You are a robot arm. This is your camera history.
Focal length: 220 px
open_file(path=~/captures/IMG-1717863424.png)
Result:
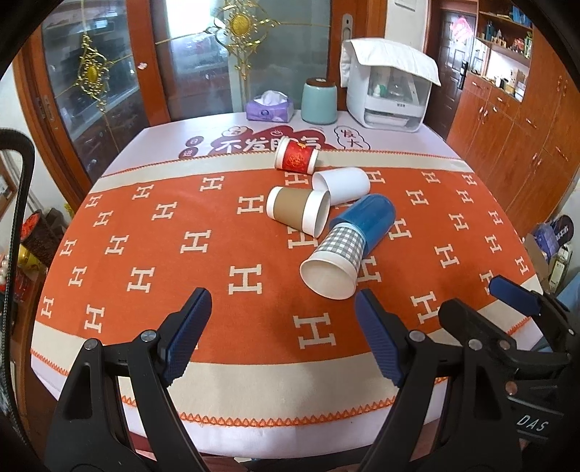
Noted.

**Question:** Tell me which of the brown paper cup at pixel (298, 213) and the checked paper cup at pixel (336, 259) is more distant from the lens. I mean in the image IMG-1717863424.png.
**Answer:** brown paper cup

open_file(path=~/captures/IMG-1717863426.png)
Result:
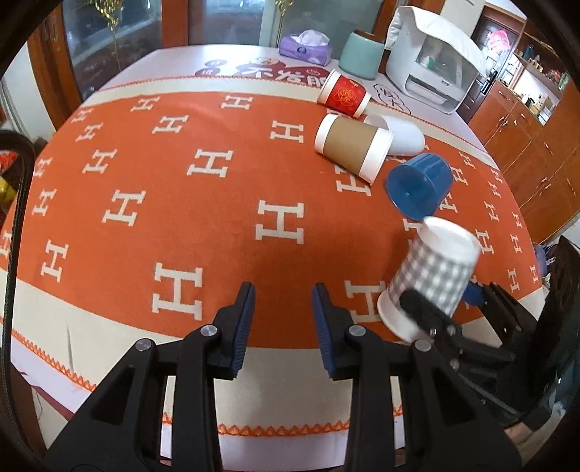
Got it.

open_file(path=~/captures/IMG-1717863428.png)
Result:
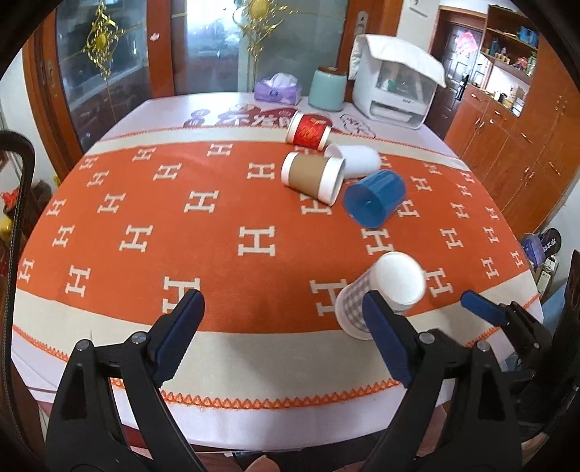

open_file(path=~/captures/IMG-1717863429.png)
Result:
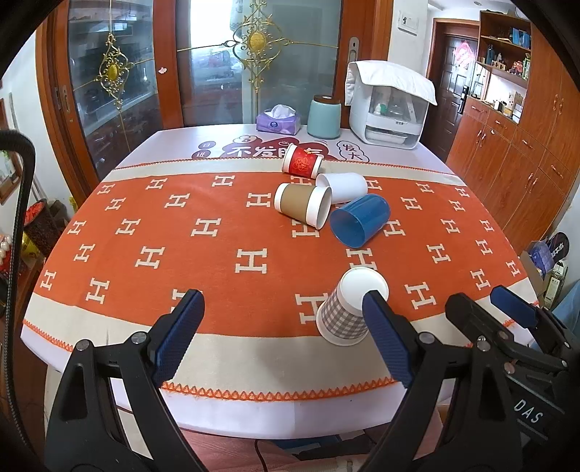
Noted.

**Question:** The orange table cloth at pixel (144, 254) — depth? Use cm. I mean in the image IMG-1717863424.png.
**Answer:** 32.8

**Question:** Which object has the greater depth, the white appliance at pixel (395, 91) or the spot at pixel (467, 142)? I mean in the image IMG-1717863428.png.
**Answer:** spot at pixel (467, 142)

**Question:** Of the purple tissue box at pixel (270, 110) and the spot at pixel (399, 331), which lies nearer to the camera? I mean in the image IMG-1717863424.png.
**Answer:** spot at pixel (399, 331)

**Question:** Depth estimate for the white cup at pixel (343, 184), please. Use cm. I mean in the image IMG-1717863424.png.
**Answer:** 36.3

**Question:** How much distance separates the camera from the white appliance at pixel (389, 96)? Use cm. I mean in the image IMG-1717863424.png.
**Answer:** 54.0

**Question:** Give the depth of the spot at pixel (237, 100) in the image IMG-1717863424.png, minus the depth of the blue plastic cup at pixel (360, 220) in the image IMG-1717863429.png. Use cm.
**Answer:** 40.1

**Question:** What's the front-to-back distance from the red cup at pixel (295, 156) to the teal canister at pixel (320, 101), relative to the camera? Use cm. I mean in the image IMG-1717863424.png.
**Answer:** 15.1

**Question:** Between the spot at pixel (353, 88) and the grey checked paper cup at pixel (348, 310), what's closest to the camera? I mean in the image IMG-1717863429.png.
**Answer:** grey checked paper cup at pixel (348, 310)

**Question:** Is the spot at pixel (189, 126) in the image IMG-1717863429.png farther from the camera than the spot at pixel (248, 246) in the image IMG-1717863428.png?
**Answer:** Yes

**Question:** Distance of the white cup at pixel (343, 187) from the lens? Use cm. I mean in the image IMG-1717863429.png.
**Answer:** 40.6

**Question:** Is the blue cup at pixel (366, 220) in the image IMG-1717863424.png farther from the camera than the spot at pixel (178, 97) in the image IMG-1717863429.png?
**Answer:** No

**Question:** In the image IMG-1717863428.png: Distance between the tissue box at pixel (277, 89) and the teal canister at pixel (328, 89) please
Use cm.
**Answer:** 15.4

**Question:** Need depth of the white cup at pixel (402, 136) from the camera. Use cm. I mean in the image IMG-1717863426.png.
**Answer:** 26.7

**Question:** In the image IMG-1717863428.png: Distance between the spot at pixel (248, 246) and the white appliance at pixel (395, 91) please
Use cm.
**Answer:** 66.3

